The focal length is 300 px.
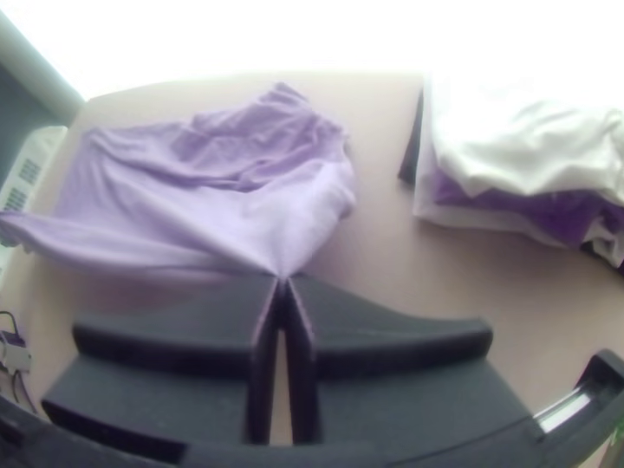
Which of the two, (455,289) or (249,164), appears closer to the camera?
(455,289)

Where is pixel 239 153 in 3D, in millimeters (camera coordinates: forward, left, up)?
(361, 92, 101)

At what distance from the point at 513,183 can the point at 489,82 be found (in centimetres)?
11.6

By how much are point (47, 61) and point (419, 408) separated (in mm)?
1382

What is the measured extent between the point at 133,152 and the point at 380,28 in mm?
489

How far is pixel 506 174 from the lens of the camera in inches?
7.17

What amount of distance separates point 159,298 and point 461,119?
0.374 meters

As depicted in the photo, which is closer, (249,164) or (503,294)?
(503,294)

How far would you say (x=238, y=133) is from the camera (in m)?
0.371

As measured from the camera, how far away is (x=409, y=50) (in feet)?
1.417

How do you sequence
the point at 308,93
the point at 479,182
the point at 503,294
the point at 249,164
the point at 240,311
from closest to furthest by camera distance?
the point at 240,311, the point at 479,182, the point at 503,294, the point at 249,164, the point at 308,93

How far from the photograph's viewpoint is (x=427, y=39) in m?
0.418

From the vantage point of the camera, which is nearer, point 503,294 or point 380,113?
point 503,294

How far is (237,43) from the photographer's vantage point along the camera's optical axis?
0.532 metres

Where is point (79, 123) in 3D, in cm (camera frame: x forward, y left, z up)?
(58.9, 63.6, 28.7)

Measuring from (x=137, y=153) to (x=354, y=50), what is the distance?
419 mm

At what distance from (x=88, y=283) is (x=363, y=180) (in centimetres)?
43.2

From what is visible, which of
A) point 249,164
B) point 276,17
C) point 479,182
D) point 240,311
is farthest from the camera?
point 276,17

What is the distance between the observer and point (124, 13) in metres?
0.455

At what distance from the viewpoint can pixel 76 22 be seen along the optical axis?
47.1 cm

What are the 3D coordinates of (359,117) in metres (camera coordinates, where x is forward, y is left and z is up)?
(0.356, -0.062, 0.147)

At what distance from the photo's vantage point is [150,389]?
0.035 meters

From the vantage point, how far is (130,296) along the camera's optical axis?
33.5cm
